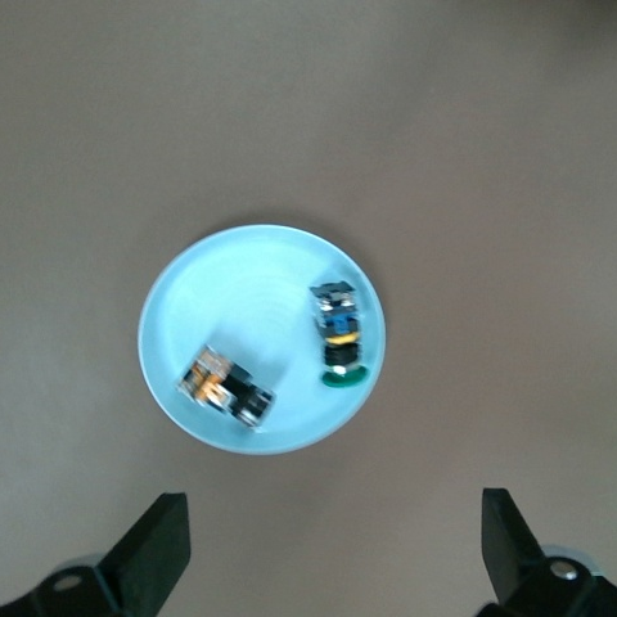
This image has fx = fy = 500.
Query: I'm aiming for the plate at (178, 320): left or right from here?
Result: left
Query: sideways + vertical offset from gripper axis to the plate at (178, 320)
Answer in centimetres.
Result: left 13 cm, then up 4 cm
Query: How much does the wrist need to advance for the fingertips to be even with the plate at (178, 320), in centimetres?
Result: approximately 22 cm
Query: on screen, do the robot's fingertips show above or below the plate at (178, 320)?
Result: below
